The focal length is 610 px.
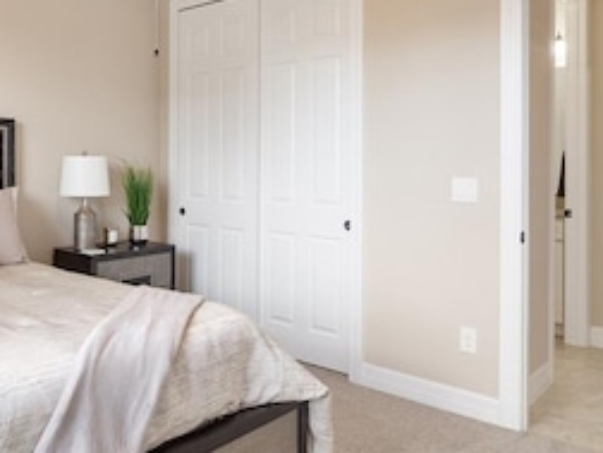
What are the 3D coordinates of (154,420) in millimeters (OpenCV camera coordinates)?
(-432, 540, 1751)

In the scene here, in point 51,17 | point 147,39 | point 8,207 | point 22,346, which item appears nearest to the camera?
point 22,346

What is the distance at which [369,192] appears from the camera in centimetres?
361

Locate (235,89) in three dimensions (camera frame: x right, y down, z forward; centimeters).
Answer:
(-48, -96, 416)

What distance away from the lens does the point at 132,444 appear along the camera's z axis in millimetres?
1621

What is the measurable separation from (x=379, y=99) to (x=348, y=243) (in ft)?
2.80

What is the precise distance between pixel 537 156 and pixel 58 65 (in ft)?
9.53

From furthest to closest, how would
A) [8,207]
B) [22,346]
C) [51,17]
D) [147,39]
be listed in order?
[147,39], [51,17], [8,207], [22,346]

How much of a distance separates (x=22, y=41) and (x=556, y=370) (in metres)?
3.93

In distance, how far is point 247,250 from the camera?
423 cm

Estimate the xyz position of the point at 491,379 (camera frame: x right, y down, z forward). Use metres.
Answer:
(0.87, 0.72, 3.32)

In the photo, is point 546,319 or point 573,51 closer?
point 546,319

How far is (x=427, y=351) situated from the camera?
3.51m

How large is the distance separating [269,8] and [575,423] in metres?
2.87

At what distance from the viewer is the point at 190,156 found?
4432mm

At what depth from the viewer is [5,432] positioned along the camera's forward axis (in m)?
1.40

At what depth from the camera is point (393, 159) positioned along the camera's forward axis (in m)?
3.51

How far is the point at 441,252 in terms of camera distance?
341cm

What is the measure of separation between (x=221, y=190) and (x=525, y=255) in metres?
1.99

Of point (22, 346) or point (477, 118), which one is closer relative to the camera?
point (22, 346)

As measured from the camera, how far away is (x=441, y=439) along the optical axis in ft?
10.2

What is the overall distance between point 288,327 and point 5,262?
1.86 metres

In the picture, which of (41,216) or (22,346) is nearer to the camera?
(22,346)
